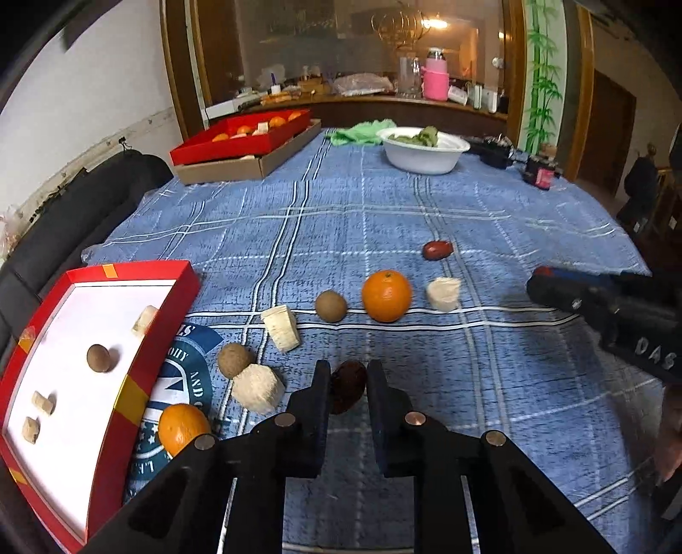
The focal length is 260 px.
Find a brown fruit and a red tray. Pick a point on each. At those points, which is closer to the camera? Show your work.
Brown fruit: at (330, 304), depth ~ 17.2 cm
Red tray: at (195, 151), depth ~ 37.9 cm
Compare the depths: 17.2 < 37.9
Answer: brown fruit
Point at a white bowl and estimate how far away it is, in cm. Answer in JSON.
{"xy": [427, 160], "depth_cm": 32.4}
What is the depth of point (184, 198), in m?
0.371
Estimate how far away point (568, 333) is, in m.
0.155
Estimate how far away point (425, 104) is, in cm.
60.1
